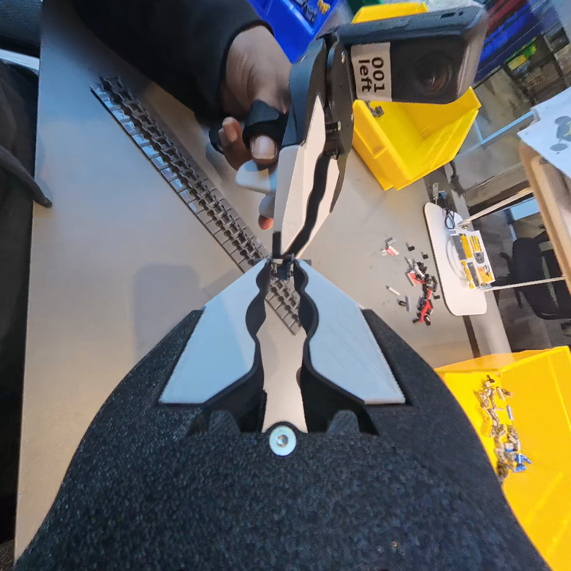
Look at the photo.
### How far away from the viewer does the assembled track strip @ (191, 191) sit? (in inches) Number only.
9.1

### Kindly provide the distance between the assembled track strip @ (191, 191) and the spot at pixel (75, 7). (in inches) Number only.
7.0

### The spot at pixel (514, 550) closer than 3.9 in to the lens? Yes or no?
Yes.

### Tell me how far it is between the spot at pixel (186, 331) and the spot at pixel (520, 101). (in inches) Number only.
254.1

### Please report the distance between the lens and the spot at pixel (520, 101). (in inches) Number only.
159.5

### From the camera's point of view, which is nearer: the spot at pixel (383, 507) or the spot at pixel (466, 167)?
spot at pixel (383, 507)

